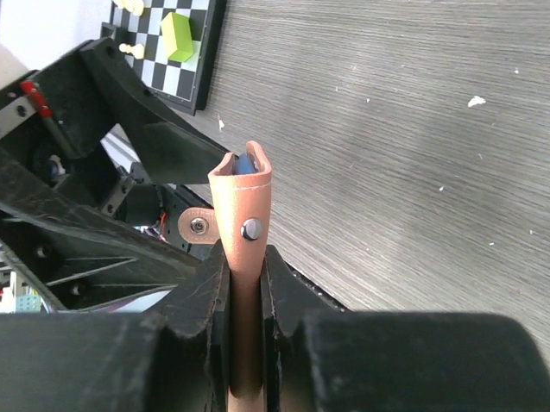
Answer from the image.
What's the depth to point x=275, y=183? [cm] 39.2cm
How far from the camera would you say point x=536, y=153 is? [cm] 23.7cm
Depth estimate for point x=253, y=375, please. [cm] 10.7cm
